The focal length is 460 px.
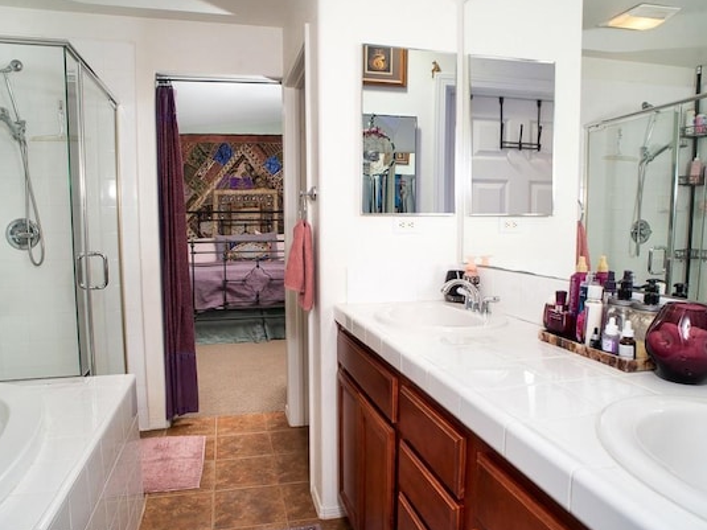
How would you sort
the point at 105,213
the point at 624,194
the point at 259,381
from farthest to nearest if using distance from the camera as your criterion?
the point at 259,381 > the point at 105,213 > the point at 624,194

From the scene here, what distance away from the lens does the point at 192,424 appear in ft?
9.38

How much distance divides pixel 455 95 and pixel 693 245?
1235 mm

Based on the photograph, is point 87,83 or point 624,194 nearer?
point 624,194

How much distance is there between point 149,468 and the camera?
2.33 metres

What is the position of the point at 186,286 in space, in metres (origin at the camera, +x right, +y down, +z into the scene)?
(-1.05, 0.13, 2.82)

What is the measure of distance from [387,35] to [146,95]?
154 cm

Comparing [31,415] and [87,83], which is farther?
[87,83]

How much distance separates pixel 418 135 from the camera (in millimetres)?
2005

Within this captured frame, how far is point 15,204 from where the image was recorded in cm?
224

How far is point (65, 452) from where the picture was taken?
1180mm

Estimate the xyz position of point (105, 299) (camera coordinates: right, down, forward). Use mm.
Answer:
(-1376, 190, 2454)

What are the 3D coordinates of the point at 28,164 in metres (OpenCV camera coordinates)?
(-1.65, -0.51, 2.23)

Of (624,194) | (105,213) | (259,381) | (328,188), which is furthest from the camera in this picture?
(259,381)

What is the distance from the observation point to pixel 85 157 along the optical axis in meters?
2.12

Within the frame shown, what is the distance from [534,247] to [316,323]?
94cm

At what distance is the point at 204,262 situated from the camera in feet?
19.7

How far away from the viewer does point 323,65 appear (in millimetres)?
1857

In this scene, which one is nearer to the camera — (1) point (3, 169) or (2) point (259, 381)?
(1) point (3, 169)

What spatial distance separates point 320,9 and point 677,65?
127cm

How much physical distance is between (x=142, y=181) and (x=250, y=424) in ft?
5.41

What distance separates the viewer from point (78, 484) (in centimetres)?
109

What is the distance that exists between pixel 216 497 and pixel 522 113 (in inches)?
84.3
